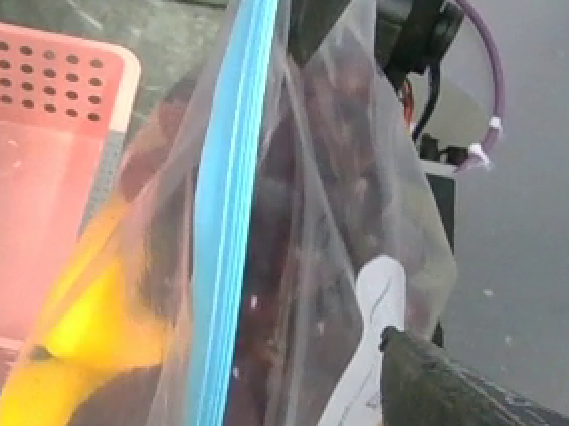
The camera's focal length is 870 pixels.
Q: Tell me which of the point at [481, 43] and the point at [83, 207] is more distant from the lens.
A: the point at [481, 43]
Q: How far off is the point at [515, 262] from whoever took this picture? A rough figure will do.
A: 24 inches
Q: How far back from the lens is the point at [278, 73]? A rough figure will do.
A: 6 inches
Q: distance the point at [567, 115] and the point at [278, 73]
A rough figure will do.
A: 22 inches
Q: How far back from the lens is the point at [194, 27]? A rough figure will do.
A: 26 inches
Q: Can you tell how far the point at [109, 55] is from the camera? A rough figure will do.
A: 21 inches
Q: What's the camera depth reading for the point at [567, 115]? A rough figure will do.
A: 27 inches
